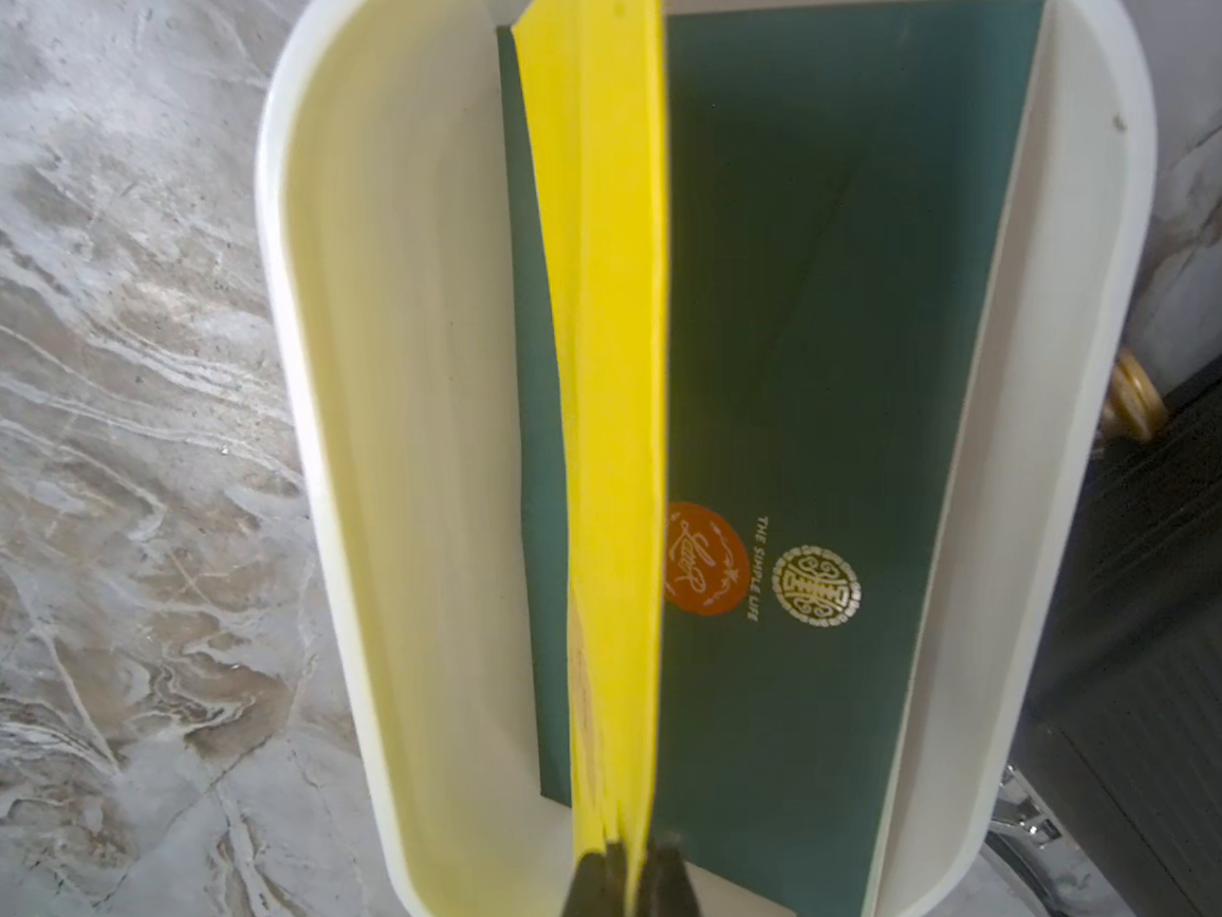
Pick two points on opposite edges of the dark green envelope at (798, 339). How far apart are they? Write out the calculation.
Real size ≈ 20.9 cm
Endpoints: (706, 868), (857, 6)
Size in pixels = sqrt((857 - 706)^2 + (868 - 6)^2) = 875 px
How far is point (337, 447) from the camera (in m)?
0.15
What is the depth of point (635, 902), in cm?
8.1
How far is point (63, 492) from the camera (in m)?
0.21
